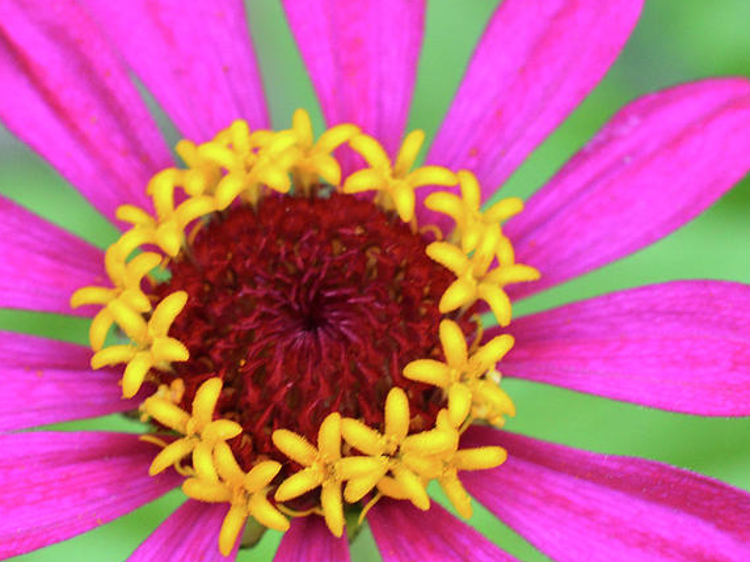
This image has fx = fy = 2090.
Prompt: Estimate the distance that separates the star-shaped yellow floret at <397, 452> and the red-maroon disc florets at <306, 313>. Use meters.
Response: 0.01 m

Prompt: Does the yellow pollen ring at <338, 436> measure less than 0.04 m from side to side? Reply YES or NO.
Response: YES

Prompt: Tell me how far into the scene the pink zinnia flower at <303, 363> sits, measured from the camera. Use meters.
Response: 0.12 m

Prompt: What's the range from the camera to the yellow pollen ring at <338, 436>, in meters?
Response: 0.12 m

